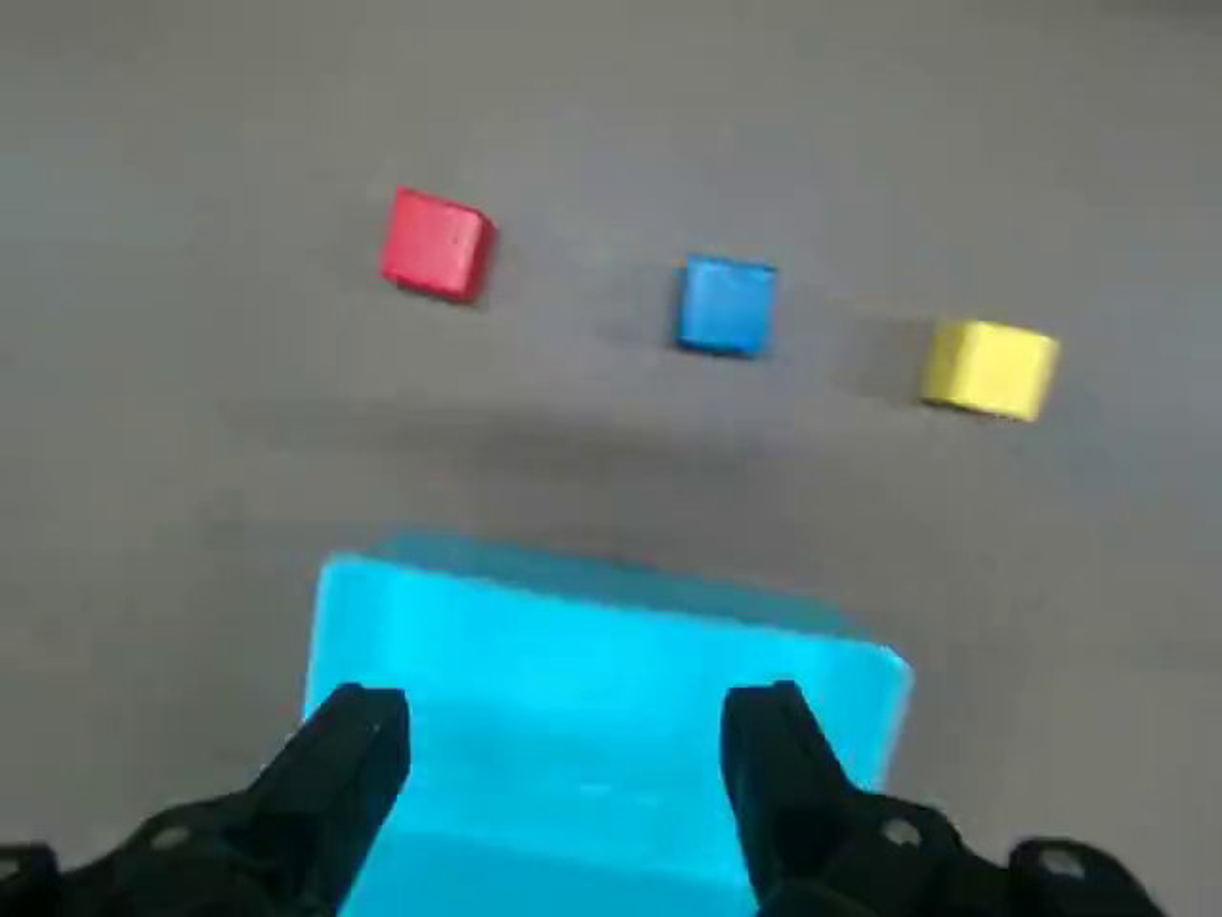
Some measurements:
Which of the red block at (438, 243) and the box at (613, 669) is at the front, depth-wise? red block
